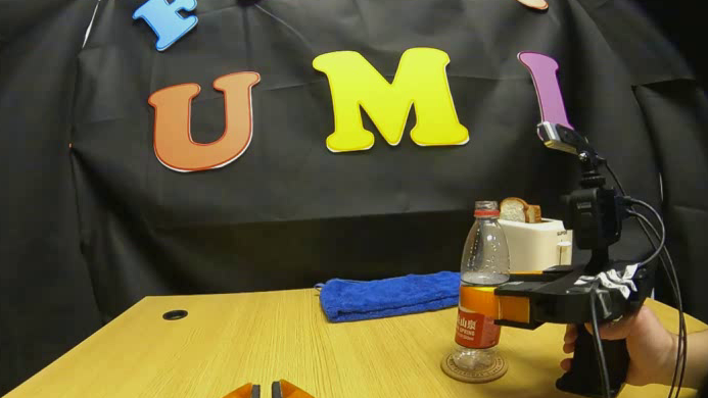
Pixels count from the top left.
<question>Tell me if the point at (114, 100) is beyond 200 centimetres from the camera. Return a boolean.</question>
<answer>false</answer>
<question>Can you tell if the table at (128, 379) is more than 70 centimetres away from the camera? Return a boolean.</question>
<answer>false</answer>
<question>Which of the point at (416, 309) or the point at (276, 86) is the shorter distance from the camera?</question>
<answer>the point at (416, 309)</answer>
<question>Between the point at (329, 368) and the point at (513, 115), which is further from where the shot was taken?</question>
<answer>the point at (513, 115)</answer>
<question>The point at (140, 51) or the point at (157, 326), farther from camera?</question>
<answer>the point at (140, 51)</answer>
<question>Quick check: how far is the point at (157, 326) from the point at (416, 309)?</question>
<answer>47.7 centimetres</answer>
